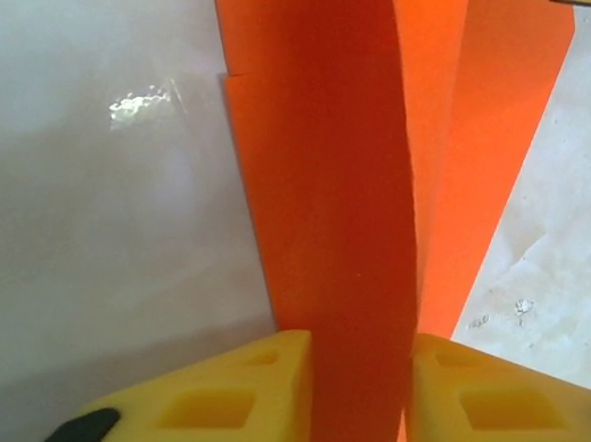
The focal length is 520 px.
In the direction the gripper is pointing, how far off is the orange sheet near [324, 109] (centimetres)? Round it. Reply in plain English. It's 1 cm.
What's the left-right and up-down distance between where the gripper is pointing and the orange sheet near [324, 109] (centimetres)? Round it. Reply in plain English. Shift 1 cm to the left and 4 cm up.
